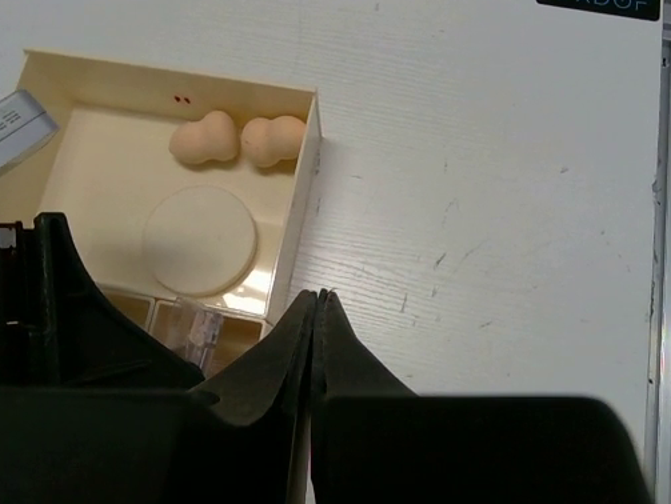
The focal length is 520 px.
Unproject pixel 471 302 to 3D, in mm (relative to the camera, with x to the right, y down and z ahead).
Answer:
(104, 38, 400)

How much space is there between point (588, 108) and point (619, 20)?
95 millimetres

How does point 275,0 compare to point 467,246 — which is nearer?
point 467,246

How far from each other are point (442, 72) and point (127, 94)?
264mm

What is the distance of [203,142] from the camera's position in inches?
16.03

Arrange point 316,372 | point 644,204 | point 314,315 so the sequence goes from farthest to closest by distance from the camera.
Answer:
point 644,204 > point 314,315 > point 316,372

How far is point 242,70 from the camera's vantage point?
0.459 metres

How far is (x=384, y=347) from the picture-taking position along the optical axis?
39.5 centimetres

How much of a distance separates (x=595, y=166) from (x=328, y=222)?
22.3 cm

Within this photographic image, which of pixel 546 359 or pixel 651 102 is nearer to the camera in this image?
pixel 546 359

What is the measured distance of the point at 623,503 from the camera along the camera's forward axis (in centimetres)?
3.0

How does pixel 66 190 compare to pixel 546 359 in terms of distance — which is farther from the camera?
pixel 66 190

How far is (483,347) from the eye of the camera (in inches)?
15.41

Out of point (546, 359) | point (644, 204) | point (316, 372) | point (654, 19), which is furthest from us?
point (654, 19)

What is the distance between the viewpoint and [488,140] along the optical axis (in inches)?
17.02

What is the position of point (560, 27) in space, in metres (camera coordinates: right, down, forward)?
(0.200, -0.200, 0.456)

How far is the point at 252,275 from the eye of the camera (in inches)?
16.07

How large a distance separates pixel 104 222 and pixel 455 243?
284 mm

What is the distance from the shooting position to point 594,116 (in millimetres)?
433

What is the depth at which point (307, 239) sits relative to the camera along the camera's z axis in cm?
41.9

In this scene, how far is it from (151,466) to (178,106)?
0.432 m

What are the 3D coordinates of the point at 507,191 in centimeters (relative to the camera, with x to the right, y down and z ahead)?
(13.9, -4.9, 42.1)

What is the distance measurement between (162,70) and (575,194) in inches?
13.15
